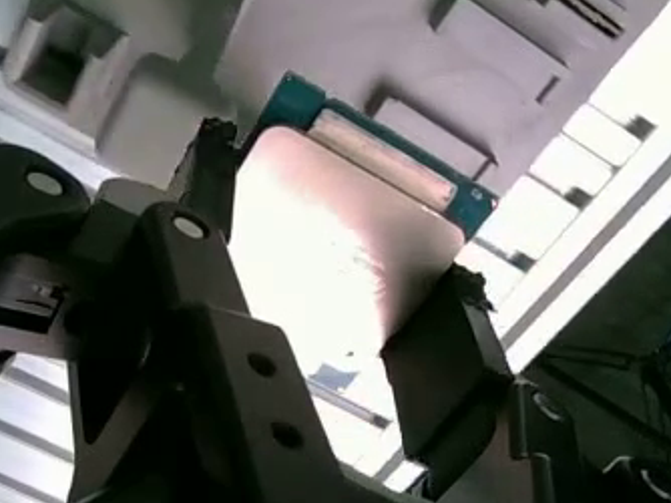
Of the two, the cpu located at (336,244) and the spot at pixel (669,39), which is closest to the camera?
cpu located at (336,244)
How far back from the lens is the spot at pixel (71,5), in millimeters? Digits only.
323
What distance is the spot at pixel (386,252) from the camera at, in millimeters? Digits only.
146
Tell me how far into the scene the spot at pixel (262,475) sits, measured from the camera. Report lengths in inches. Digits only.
2.8
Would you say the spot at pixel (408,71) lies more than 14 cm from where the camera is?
Yes.
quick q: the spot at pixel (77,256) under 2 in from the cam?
No.
